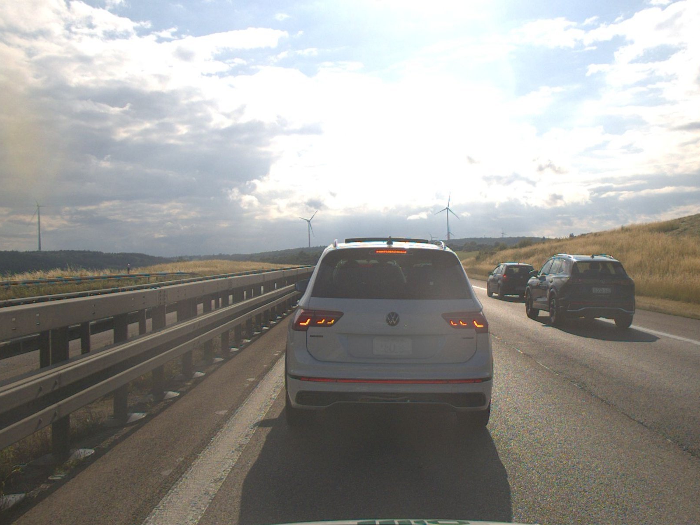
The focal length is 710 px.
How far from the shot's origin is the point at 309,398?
5559 millimetres

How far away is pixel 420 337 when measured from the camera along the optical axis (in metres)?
5.65

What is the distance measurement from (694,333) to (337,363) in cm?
1242

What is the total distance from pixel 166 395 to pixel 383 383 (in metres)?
3.85

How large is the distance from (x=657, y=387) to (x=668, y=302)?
67.9 ft

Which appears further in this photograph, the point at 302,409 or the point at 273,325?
the point at 273,325

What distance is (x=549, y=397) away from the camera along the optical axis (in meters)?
7.79

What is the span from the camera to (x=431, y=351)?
5738 mm

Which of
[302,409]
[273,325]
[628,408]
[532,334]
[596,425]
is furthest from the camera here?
[273,325]

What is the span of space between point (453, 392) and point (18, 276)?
33.3 metres

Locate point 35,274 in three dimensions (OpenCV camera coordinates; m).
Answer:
(-16.15, 0.60, 36.90)

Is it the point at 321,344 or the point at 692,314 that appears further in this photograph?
the point at 692,314

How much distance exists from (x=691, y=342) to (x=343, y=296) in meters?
10.4

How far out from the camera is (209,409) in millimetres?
7234

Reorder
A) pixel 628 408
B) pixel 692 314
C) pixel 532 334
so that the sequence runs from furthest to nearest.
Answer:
pixel 692 314 > pixel 532 334 > pixel 628 408

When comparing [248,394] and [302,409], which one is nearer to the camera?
[302,409]

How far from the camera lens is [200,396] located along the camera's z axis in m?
8.08

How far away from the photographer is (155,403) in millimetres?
8222

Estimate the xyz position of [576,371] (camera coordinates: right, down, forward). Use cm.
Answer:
(311, 143, 961)

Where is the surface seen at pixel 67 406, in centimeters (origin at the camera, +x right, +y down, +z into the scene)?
(-188, 92, 480)

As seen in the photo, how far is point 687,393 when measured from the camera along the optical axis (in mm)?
8075

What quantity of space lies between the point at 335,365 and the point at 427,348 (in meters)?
0.73

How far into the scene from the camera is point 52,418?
4634 mm
